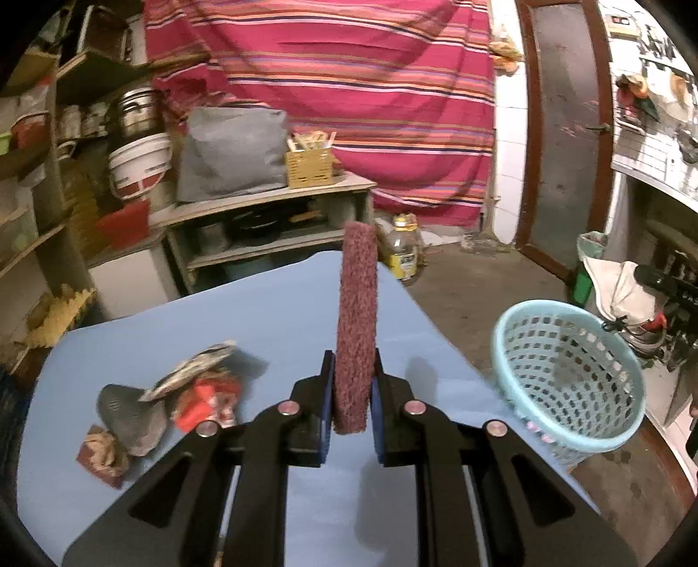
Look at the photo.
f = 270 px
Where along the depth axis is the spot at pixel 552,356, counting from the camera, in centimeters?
It's 34.7 centimeters away.
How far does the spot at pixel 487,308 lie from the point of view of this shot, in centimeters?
It's 113.1 centimeters away.
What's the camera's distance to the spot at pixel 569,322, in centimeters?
Depth: 31.6 centimeters.
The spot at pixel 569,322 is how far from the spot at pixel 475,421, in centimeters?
About 25.7 centimeters apart.
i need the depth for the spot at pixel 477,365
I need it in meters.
Roughly 0.869 meters.
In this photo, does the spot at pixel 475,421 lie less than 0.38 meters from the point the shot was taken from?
yep
